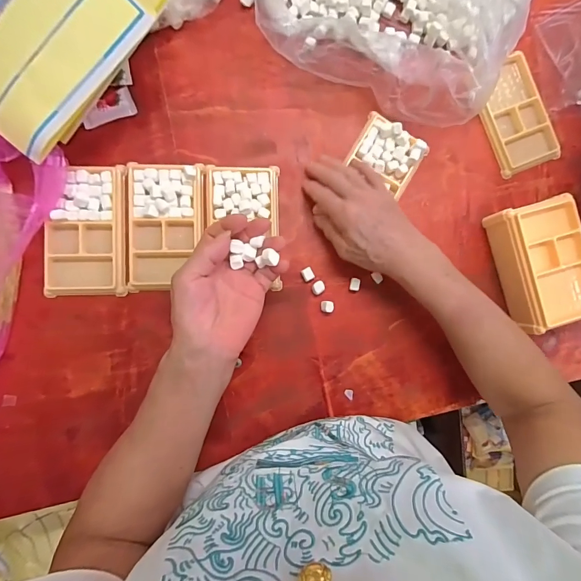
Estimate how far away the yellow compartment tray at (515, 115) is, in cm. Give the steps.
Opposite edges: (512, 54), (552, 160)
True span ≈ 13.8 cm
Span in pixels = sqrt((552 - 512)^2 + (160 - 54)^2) = 113 px
Focal length ≈ 370 px
Distance = focal length * true span / span in pixels = 370 * 13.8 / 113 = 45.2 cm
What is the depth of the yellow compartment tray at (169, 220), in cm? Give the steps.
Opposite edges: (164, 165), (164, 290)
True span ≈ 13.7 cm
Span in pixels = 290 - 165 = 125 px
Distance = focal length * true span / span in pixels = 370 * 13.7 / 125 = 40.6 cm
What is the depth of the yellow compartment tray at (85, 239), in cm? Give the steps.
Opposite edges: (83, 166), (86, 295)
True span ≈ 13.6 cm
Span in pixels = sqrt((86 - 83)^2 + (295 - 166)^2) = 129 px
Distance = focal length * true span / span in pixels = 370 * 13.6 / 129 = 39.0 cm
